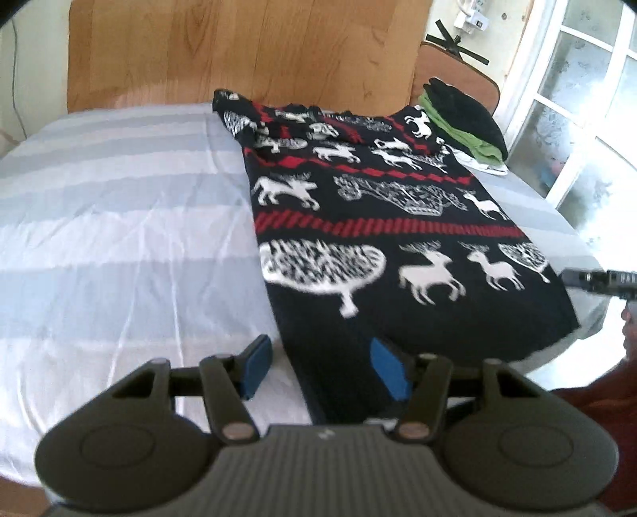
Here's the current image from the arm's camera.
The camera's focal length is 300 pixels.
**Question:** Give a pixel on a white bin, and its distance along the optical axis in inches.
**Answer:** There isn't a white bin in this view.

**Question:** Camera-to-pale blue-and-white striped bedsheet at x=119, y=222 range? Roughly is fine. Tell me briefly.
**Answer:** Approximately 8 inches.

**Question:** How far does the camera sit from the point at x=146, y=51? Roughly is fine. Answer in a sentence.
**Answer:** That's 14 inches.

